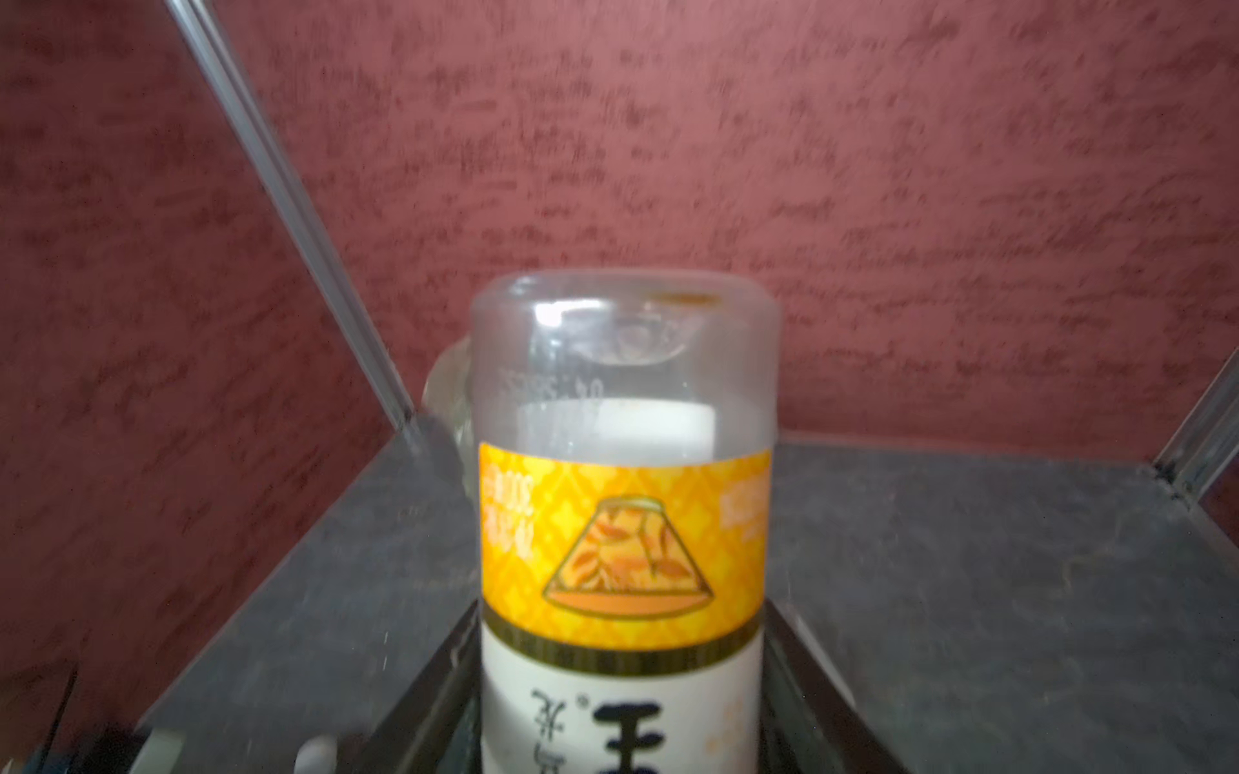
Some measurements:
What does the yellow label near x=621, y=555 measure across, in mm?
23

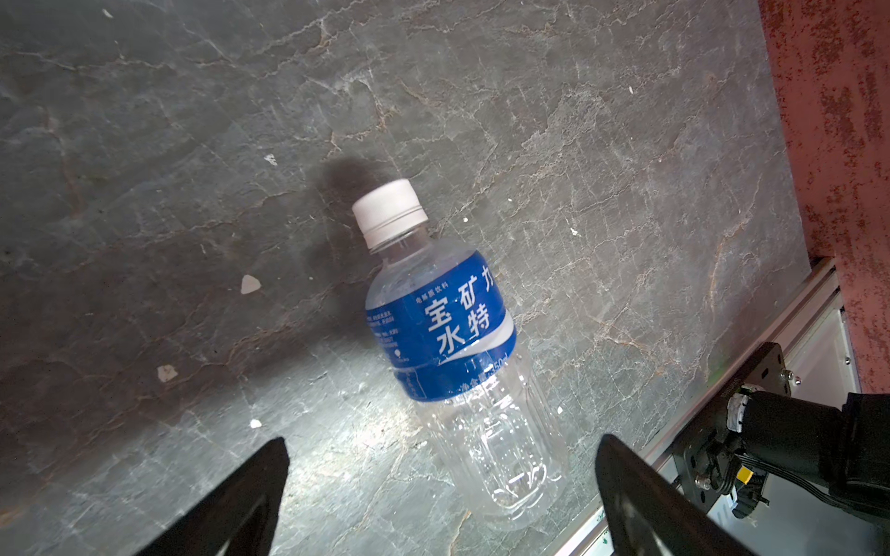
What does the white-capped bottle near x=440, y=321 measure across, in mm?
56

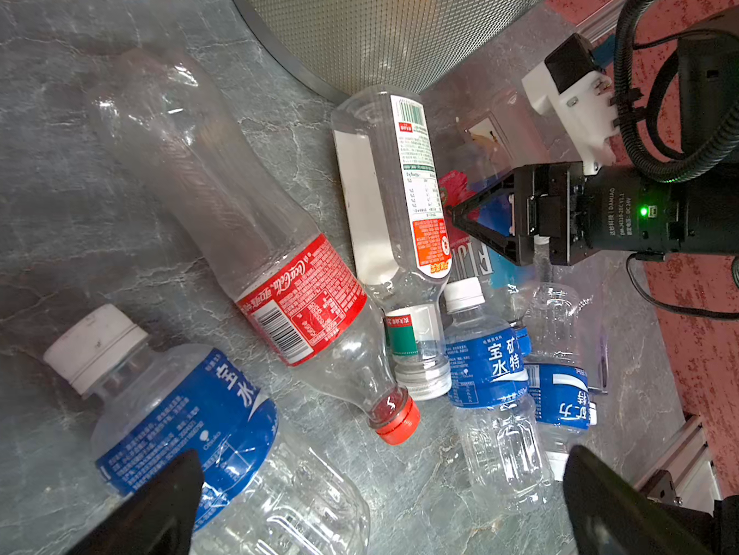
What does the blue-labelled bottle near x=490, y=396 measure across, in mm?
56

